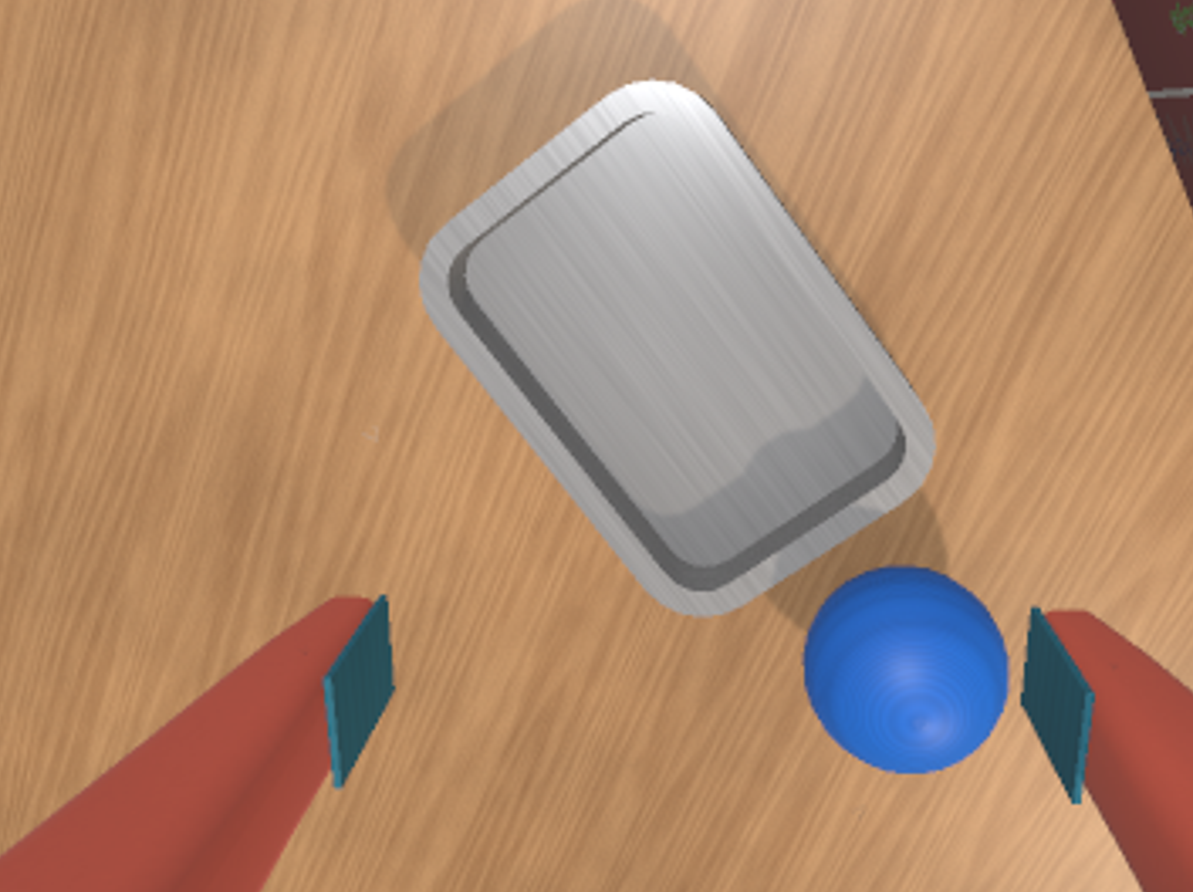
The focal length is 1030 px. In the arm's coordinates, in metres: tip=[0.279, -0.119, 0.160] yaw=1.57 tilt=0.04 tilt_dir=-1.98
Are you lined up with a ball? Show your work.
Ball: pixel (907, 670)
Where the gripper would land: (727, 432)
Error right in the picture ≈ 0.034 m
Error up in the picture ≈ -0.034 m
Picture right, in the arm's axes = (cos(yaw), sin(yaw)) = (cos(1.57), sin(1.57)) = (0.001, 1.000)
Picture up, in the arm's axes = (-sin(yaw), cos(yaw)) = (-1.000, 0.001)
Move = error right × picture right + error up × picture up = 0.034 × (0.001, 1.000) + (-0.034) × (-1.000, 0.001) = (0.034, 0.034) m
New position = tip + move = (0.279, -0.119) + (0.034, 0.034) = (0.313, -0.085) m
Distance to move = √(0.034² + 0.034²) = 0.048 m
Lined up (within 0.02 m)? 0.048 ≥ 0.02, so no
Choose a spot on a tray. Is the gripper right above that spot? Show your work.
Tray: pixel (677, 353)
Where the gripper would land: (727, 432)
Error right in the picture ≈ -0.010 m
Error up in the picture ≈ 0.016 m
Picture right, in the arm's axes = (cos(yaw), sin(yaw)) = (cos(1.57), sin(1.57)) = (0.001, 1.000)
Picture up, in the arm's axes = (-sin(yaw), cos(yaw)) = (-1.000, 0.001)
Move = error right × picture right + error up × picture up = -0.010 × (0.001, 1.000) + 0.016 × (-1.000, 0.001) = (-0.016, -0.010) m
New position = tip + move = (0.279, -0.119) + (-0.016, -0.010) = (0.263, -0.129) m
Distance to move = √((-0.016)² + (-0.010)²) = 0.019 m
Lined up (within 0.02 m)? 0.019 < 0.02, so yes
